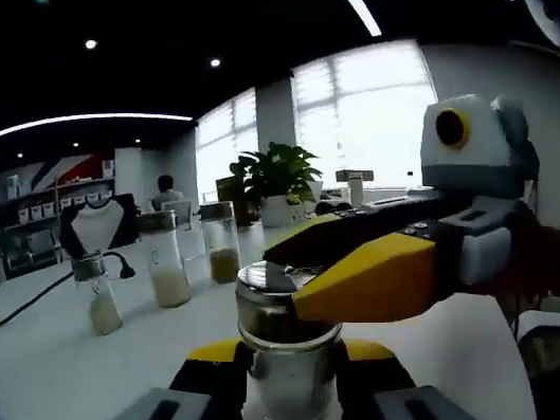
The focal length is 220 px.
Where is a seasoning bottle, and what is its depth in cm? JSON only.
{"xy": [218, 224], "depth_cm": 31.8}
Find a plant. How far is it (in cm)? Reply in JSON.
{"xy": [280, 171], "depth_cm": 87.5}
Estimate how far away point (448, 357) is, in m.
0.126
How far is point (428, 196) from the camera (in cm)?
12.9
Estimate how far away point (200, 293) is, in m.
0.299
